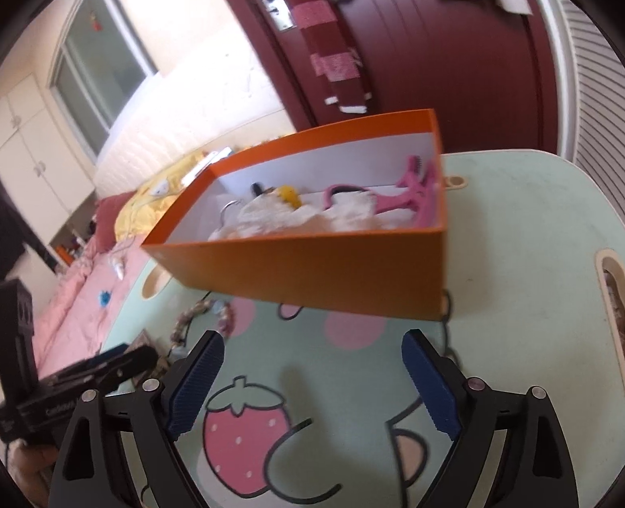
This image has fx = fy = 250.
> Find the depth of the pink clip near x=409, y=197. Reply in plain English.
Its depth is about 15.9 cm.
> Which is closer: the orange box near x=324, y=269, the spot at x=169, y=306? Reply in plain English.
It's the orange box near x=324, y=269.
> distance from camera to the spot at x=249, y=91? Reply in plain English.
Its depth is about 63.8 cm.
> ok so the spot at x=133, y=278 and the spot at x=370, y=419, which one is further away from the camera in this shot
Reply in plain English.
My answer is the spot at x=133, y=278.
> How far off is the spot at x=146, y=141 from whoever took this picture? Reply in plain English.
The camera is 91.1 cm from the spot at x=146, y=141.
> For this image, determine the depth of the spot at x=205, y=80. Reply in plain English.
62.9 cm from the camera.
> what depth is the spot at x=419, y=78 at
Reply in plain English.
Maybe 47.0 cm.
